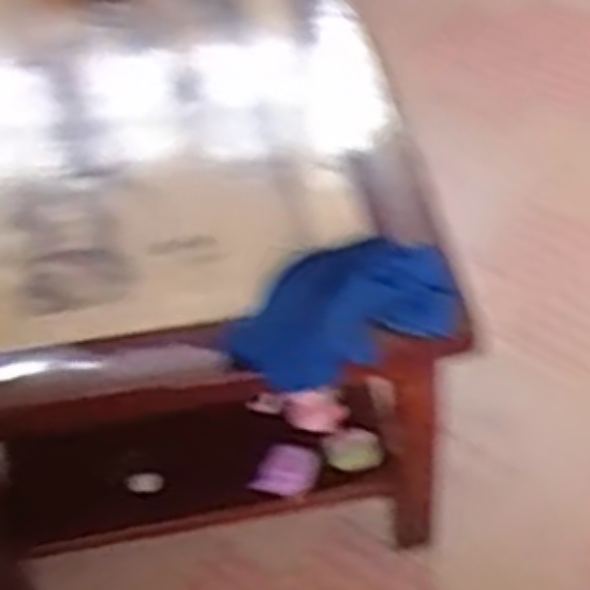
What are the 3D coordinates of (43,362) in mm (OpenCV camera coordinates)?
(-249, 67, 1215)

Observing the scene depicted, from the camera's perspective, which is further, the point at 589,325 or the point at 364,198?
the point at 589,325

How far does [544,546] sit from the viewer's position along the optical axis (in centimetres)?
153.1

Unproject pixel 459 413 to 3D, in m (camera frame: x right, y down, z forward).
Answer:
(0.217, 0.156, 1.597)

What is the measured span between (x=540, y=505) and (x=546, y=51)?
3.373ft

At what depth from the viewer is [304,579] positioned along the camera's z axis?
153.7 centimetres

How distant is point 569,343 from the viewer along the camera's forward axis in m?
1.760

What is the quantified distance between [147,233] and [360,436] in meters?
0.387

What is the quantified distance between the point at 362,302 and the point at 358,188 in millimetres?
206

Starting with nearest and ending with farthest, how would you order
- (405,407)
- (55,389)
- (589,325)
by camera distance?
1. (55,389)
2. (405,407)
3. (589,325)

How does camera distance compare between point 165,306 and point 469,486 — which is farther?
point 469,486

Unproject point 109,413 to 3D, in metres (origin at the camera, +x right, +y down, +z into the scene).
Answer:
(-0.186, 0.119, 1.231)

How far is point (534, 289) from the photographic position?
183.4 centimetres

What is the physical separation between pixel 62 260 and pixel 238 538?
477 mm

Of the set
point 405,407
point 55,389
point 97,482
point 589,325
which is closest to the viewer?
point 55,389

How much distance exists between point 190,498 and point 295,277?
0.381 m

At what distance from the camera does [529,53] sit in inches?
89.39

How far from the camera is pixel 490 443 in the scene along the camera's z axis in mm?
1592

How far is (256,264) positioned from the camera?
1333 millimetres

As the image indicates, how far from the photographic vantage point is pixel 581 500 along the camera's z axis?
5.175ft

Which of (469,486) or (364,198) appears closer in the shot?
(364,198)

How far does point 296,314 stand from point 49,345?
9.84 inches

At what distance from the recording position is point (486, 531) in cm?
153.1
